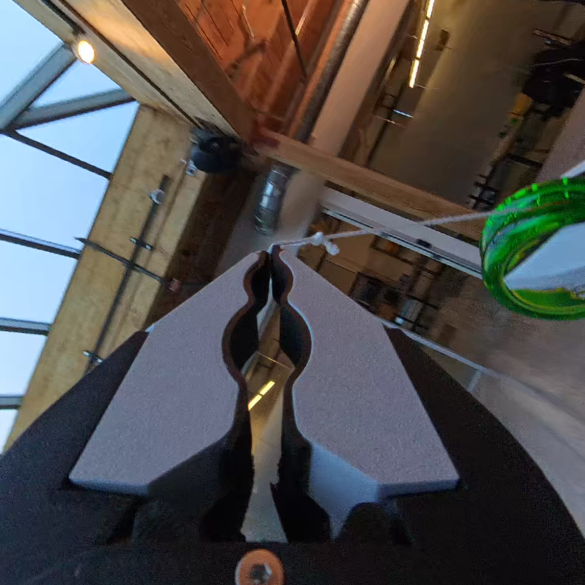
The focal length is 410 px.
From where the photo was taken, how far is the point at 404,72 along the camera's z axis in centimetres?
466.2

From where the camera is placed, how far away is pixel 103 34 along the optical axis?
86.10 inches

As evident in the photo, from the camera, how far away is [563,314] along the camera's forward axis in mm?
175

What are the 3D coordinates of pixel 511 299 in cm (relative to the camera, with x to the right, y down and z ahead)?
(9.1, 0.3, 17.7)

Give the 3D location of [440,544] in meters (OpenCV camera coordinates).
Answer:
(0.020, 0.034, 0.058)

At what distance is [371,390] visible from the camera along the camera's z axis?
3.20 inches

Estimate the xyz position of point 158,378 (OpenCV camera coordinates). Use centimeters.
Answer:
(-2.7, 1.7, 8.2)

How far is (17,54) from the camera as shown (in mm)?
2887

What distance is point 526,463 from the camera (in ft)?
0.23

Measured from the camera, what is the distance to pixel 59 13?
6.636 feet

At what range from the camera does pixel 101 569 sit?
50 mm

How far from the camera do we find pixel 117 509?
0.06m
